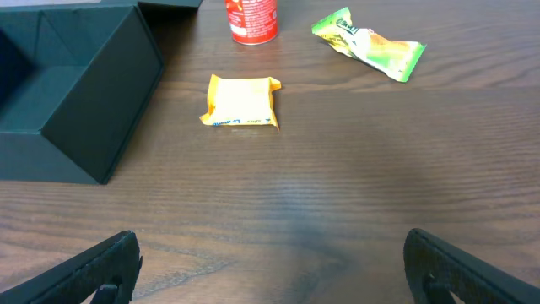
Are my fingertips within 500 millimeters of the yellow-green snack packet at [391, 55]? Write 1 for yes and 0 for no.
1
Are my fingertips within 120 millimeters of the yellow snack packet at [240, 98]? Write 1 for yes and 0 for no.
0
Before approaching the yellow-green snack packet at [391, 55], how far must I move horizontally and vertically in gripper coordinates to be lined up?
right: 135 millimeters; up: 42 millimeters
